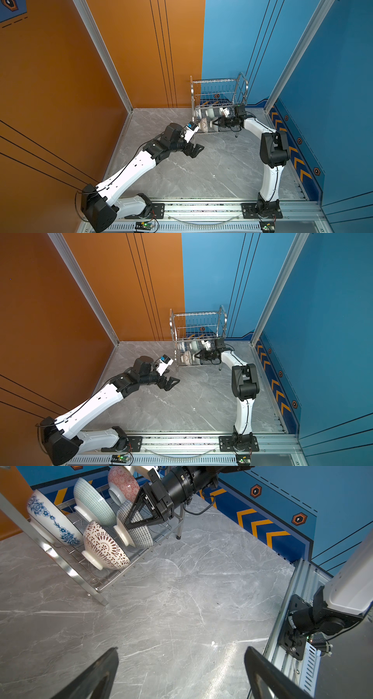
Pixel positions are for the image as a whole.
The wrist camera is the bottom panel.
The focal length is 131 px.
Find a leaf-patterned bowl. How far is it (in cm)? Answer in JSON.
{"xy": [105, 546], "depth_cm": 25.7}
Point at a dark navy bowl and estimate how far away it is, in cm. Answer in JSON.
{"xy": [139, 537], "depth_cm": 29.7}
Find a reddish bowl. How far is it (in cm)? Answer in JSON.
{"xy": [122, 484], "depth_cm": 33.4}
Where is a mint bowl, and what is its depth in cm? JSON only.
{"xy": [92, 502], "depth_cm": 30.3}
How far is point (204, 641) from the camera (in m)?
0.335
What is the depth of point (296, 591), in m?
0.481
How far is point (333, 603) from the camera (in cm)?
27.6
